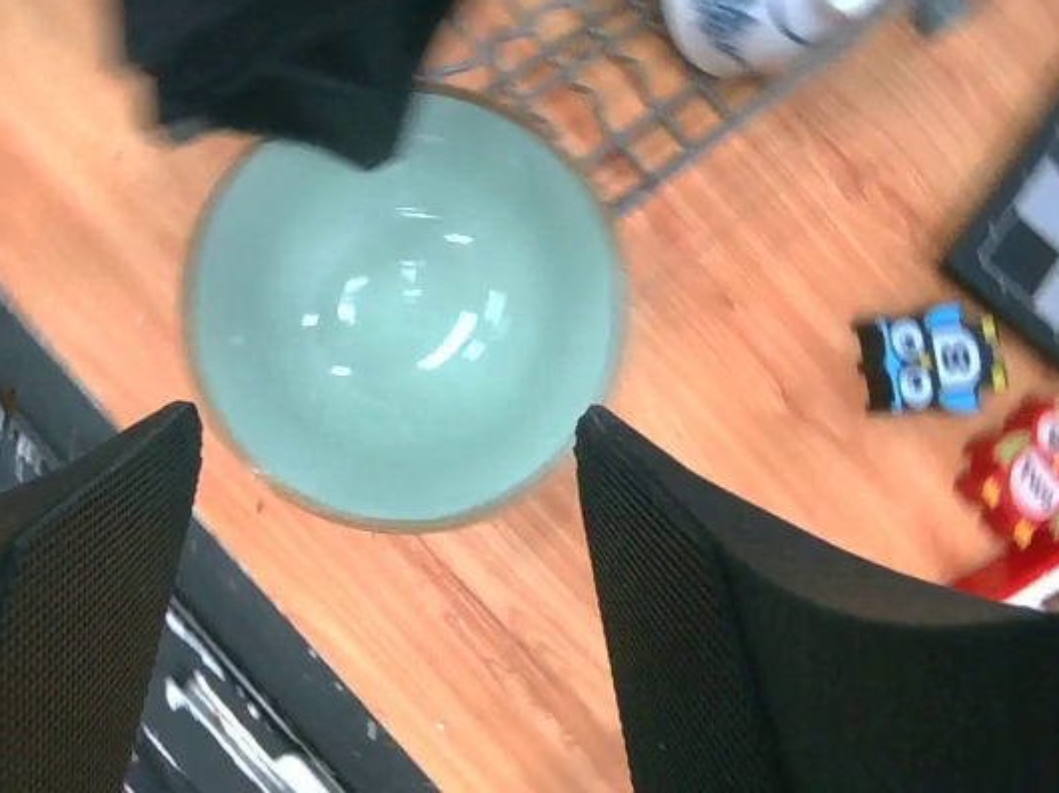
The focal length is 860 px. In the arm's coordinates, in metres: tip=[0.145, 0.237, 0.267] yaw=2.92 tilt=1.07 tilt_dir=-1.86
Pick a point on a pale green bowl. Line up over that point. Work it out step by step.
Pale green bowl: pixel (406, 302)
Going straight down, the gripper lands at: (361, 442)
Gap right in the image ≈ 0.013 m
Gap up in the image ≈ 0.042 m
Image right, in the arm's axes = (cos(yaw), sin(yaw)) = (cos(2.92), sin(2.92)) = (-0.976, 0.220)
Image up, in the arm's axes = (-sin(yaw), cos(yaw)) = (-0.220, -0.976)
Move = gap right × image right + gap up × image up = 0.013 × (-0.976, 0.220) + 0.042 × (-0.220, -0.976) = (-0.022, -0.038) m
Goal = tip + move = (0.145, 0.237) + (-0.022, -0.038) = (0.123, 0.199) m
Distance to move = √((-0.022)² + (-0.038)²) = 0.044 m
Lined up to begin with (within 0.02 m)? 0.044 ≥ 0.02, so no
